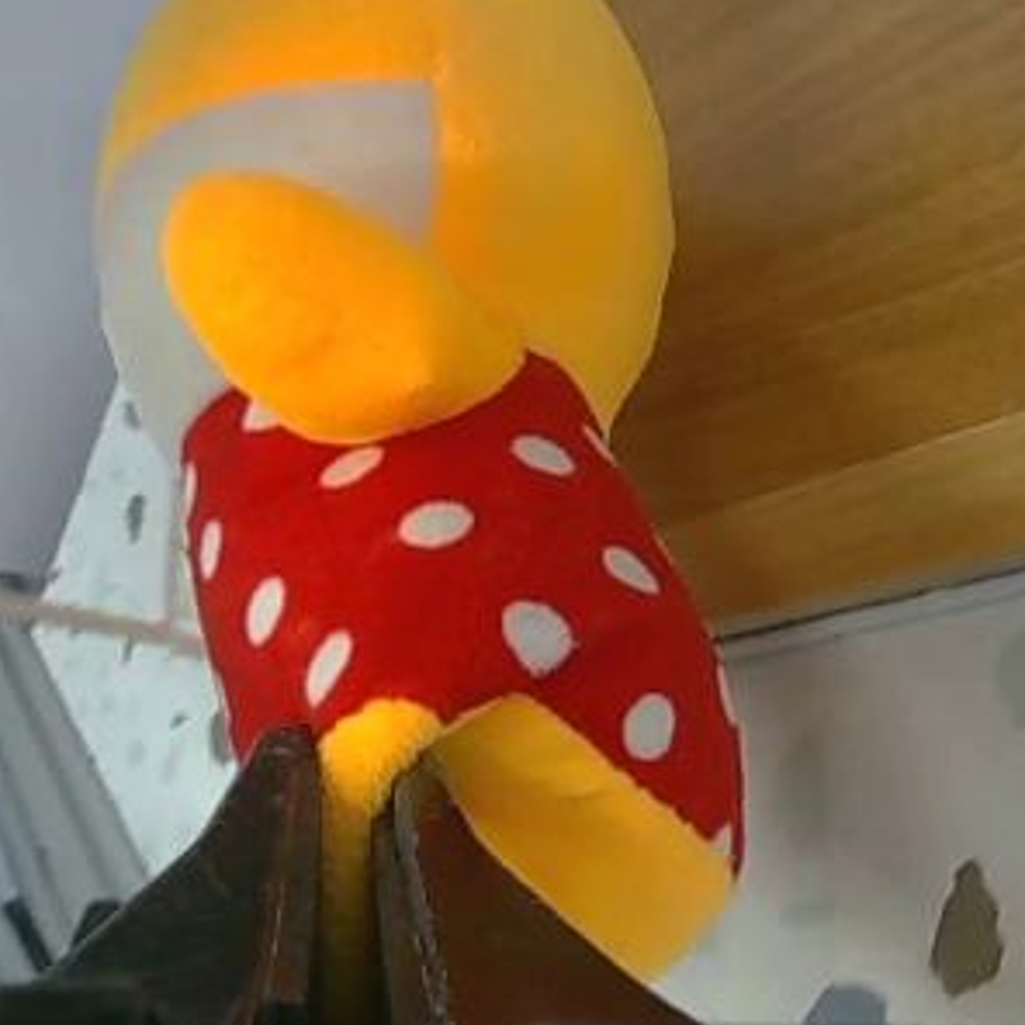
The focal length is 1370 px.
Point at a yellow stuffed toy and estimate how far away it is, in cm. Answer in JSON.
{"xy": [386, 223], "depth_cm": 15.2}
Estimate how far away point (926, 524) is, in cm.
20.4
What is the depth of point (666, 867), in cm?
13.9
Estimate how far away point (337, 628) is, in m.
0.14
